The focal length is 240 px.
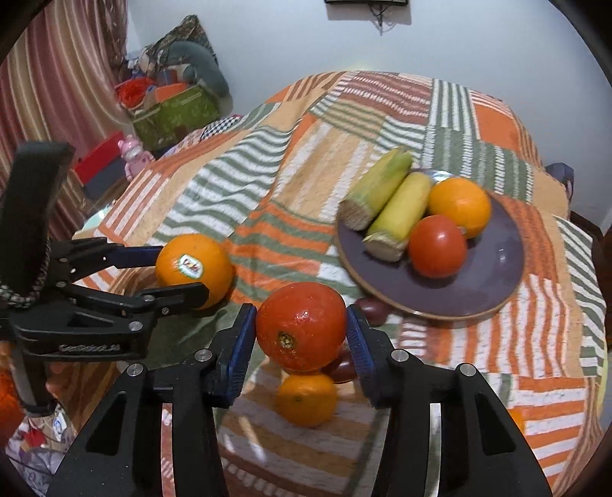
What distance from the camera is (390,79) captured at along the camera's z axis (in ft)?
1.295

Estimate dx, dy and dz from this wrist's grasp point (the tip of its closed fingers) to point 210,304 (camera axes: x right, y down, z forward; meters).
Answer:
(-0.069, 0.002, 0.039)

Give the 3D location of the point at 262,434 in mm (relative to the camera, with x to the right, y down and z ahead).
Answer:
(-21, 103, 105)

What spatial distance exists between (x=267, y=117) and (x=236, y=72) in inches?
45.06

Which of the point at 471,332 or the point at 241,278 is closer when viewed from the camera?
the point at 471,332

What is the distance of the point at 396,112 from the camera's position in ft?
1.163

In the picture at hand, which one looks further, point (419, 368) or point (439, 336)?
point (439, 336)

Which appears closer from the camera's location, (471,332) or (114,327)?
(114,327)

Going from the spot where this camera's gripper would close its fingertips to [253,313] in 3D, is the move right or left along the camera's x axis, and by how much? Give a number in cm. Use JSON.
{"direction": "left", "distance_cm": 2.3}

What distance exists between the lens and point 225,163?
309mm

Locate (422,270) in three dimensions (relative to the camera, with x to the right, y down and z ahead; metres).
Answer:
(0.089, 0.012, 0.155)

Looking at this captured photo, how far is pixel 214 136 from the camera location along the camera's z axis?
40.3 cm

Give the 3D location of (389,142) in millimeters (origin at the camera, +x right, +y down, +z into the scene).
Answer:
(142, -175, 326)

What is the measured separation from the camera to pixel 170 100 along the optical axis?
38.38 inches

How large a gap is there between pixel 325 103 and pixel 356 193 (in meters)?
0.264

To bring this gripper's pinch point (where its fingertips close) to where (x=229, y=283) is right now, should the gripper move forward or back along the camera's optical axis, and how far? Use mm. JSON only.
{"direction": "forward", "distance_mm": 54}

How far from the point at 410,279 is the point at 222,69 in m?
1.604

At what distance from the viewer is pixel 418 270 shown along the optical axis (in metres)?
0.159

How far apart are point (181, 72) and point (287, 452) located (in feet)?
5.359

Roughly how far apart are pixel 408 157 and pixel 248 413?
0.872 ft

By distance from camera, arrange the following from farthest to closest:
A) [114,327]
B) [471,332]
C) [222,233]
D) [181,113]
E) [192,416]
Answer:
[181,113] > [222,233] > [471,332] > [114,327] > [192,416]

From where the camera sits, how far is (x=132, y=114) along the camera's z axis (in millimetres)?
1030

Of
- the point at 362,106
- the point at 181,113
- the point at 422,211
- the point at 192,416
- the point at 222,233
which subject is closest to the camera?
the point at 192,416

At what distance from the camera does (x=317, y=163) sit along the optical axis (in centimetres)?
28.0

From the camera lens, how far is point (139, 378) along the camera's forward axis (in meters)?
0.057

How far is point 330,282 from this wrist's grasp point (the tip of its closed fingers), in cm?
5.9

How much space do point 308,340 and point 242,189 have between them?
0.235m
